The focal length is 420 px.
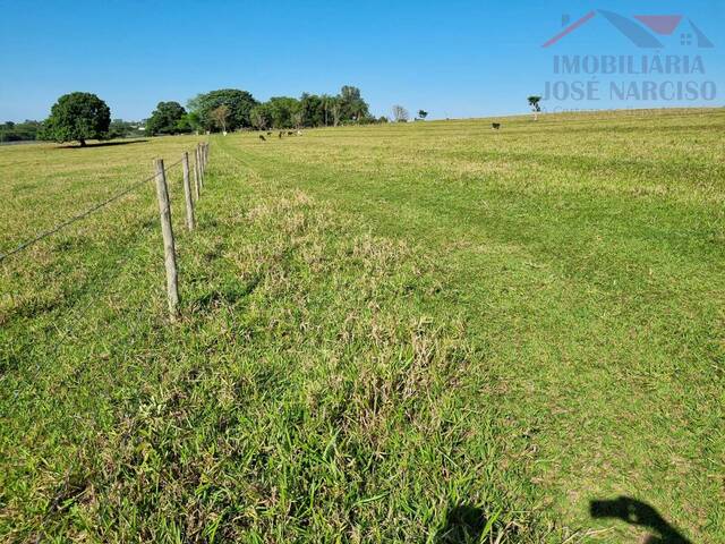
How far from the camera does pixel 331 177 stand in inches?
854

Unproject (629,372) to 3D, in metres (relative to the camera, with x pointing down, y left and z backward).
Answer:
(1.10, -2.93, -4.58)

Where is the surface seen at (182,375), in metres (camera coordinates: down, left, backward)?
(1.11, 1.93, -4.49)

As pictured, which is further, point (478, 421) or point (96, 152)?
point (96, 152)

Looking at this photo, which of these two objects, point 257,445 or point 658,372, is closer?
point 257,445

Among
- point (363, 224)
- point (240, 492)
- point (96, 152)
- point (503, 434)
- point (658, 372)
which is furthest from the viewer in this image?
point (96, 152)

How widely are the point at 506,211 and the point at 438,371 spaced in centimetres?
891

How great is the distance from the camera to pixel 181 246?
30.5ft

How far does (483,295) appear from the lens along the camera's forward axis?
6723 mm

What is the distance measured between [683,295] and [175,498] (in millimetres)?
7144

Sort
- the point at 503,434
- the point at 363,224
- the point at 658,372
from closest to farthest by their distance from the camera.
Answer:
the point at 503,434, the point at 658,372, the point at 363,224

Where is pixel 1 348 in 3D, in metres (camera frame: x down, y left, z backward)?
(0.98, 4.63, -5.36)

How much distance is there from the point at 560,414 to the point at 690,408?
1249 mm

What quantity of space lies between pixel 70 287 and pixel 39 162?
5552 centimetres

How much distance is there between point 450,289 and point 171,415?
15.2 feet

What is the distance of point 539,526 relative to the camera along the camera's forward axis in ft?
9.61

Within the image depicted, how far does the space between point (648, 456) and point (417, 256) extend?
17.9 ft

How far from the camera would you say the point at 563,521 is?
2984 millimetres

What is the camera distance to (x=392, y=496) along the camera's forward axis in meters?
3.03

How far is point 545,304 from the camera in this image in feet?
20.6

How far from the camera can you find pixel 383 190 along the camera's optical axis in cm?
1670

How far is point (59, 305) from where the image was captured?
21.5 ft

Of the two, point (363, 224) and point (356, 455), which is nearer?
point (356, 455)
